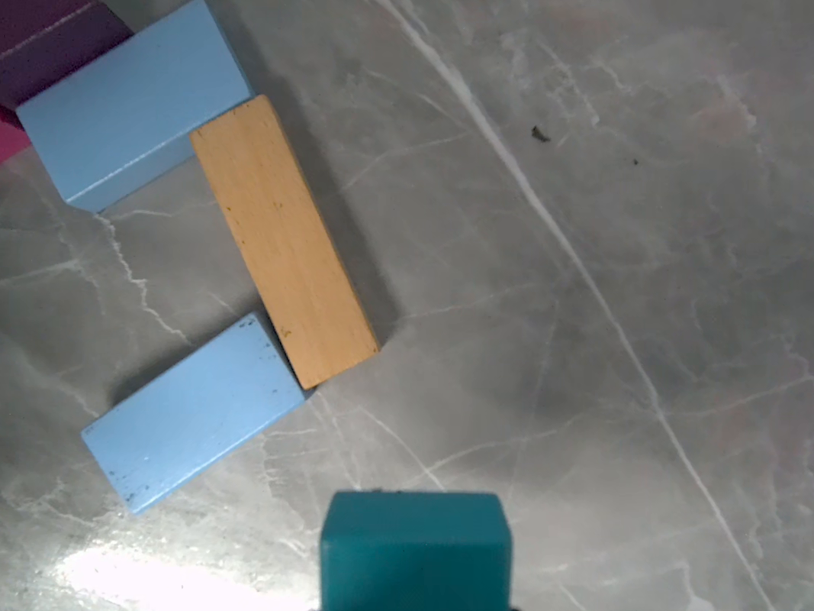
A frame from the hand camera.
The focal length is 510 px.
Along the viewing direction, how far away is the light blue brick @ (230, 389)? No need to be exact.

0.15 metres

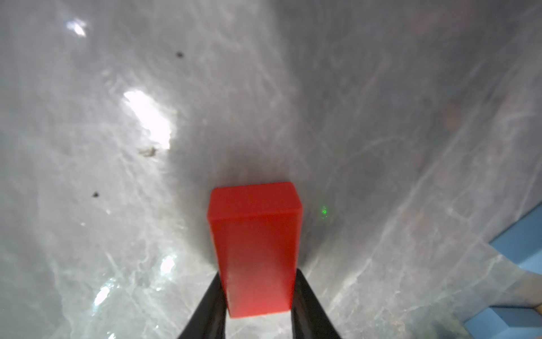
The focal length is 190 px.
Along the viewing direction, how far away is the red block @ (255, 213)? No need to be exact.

0.06 metres

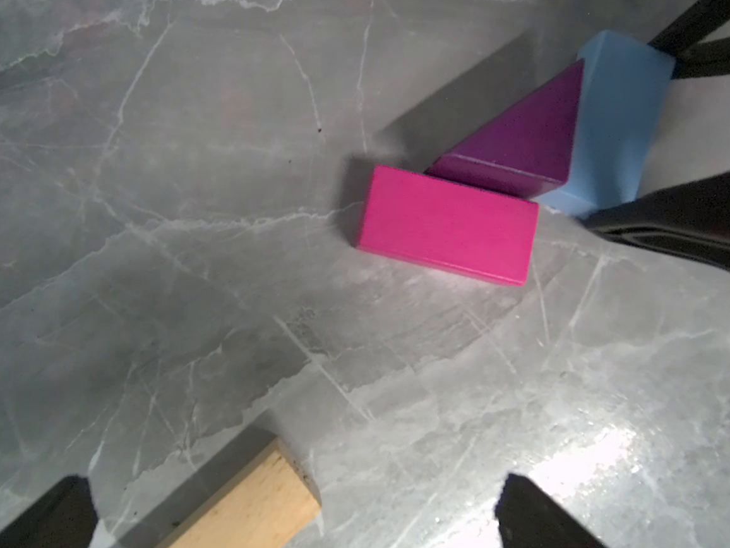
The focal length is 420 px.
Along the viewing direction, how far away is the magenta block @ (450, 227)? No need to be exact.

0.15 metres

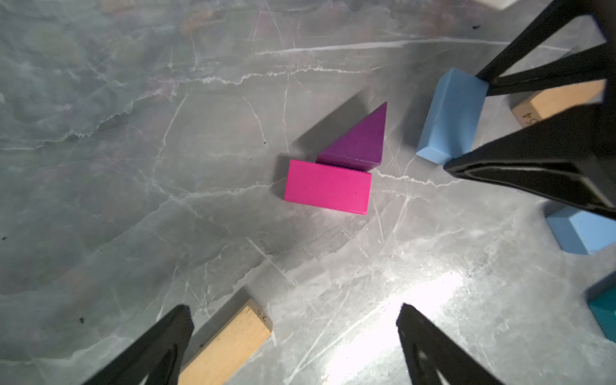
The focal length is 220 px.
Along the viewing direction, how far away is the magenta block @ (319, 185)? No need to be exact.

0.15 metres

